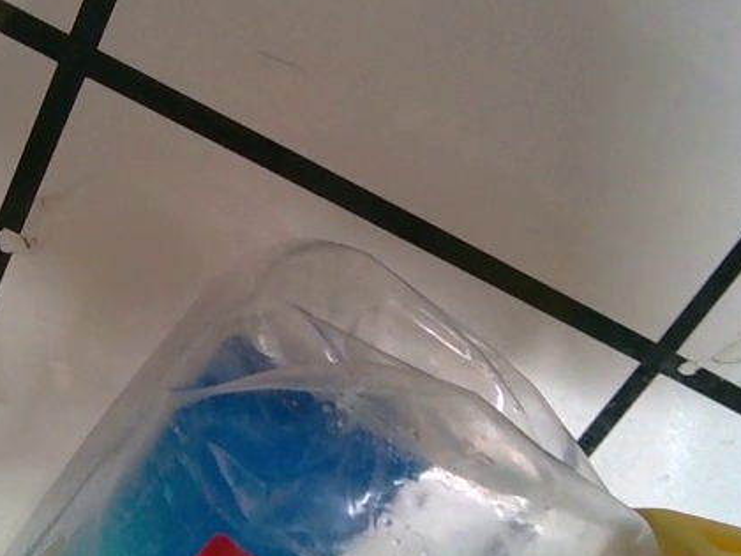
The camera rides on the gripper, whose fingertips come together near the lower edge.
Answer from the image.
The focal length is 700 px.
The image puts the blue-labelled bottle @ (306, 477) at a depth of 8.1 cm.
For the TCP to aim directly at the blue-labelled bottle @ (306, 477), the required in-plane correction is 0.3 cm right and 1.6 cm up.
